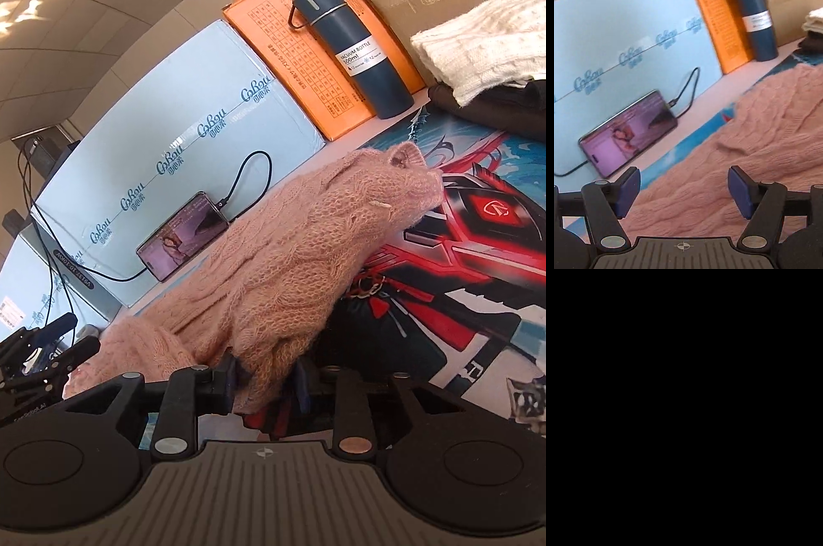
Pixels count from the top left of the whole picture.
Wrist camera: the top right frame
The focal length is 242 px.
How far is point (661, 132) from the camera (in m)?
0.402
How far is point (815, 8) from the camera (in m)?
0.592
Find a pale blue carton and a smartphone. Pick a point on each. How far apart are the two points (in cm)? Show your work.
Pale blue carton: at (581, 58), depth: about 33.3 cm
Smartphone: at (629, 136), depth: about 37.1 cm
Offset across the image: about 13.7 cm
Depth offset = 37.1 - 33.3 = 3.8 cm
Total distance = sqrt(offset across the image^2 + depth offset^2) = sqrt(13.7^2 + 3.8^2) = 14.2 cm
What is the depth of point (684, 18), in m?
0.473
